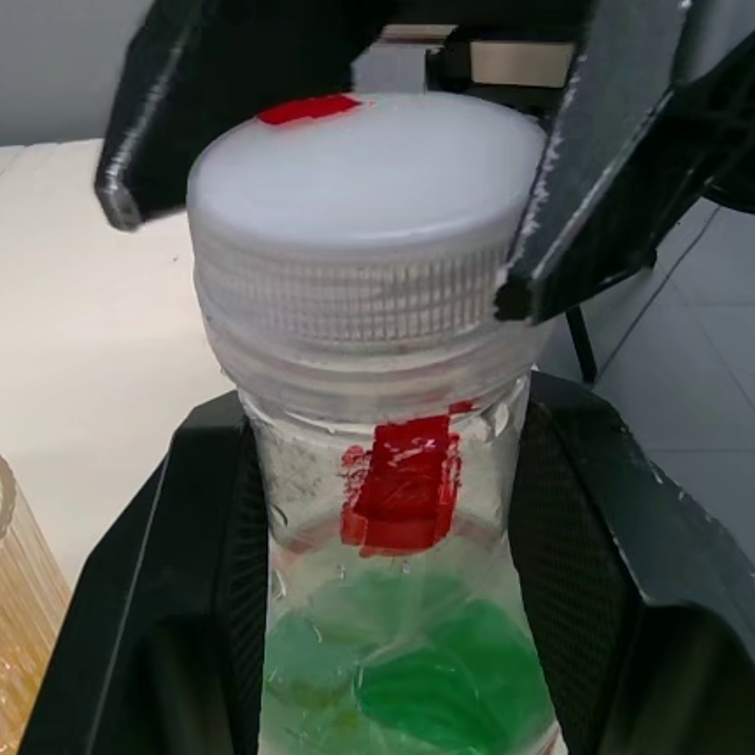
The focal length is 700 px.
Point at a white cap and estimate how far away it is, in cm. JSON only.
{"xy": [354, 219], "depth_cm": 5.7}
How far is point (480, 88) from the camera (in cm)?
11.7
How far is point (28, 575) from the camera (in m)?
0.18
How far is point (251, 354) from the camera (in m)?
0.07
